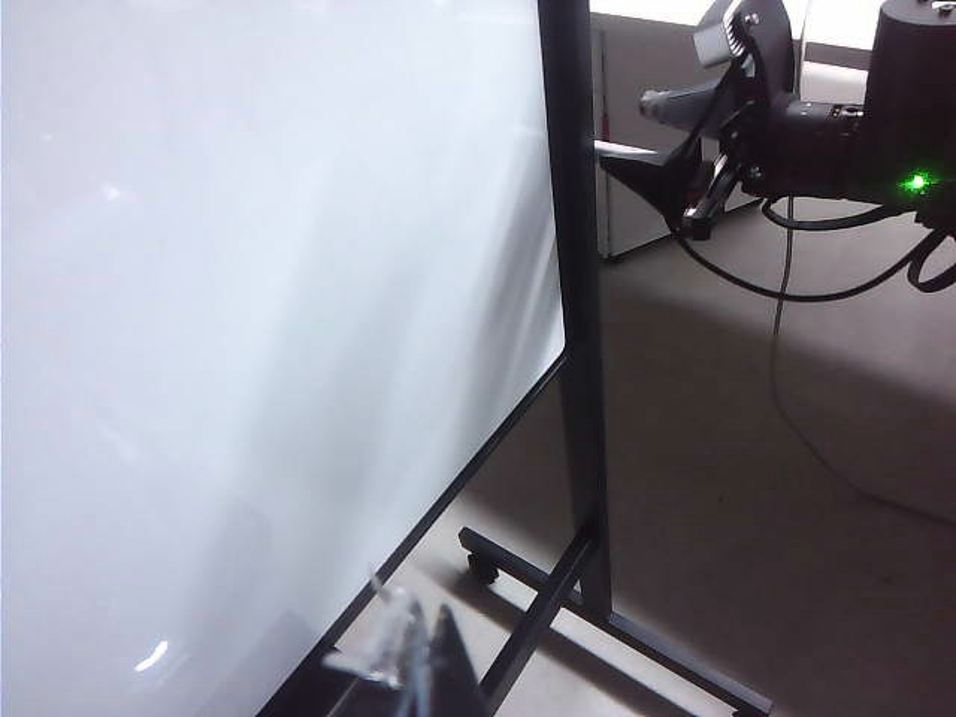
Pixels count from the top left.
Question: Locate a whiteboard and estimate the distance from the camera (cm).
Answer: [224, 298], 30 cm

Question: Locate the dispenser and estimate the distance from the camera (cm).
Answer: Not in this picture.

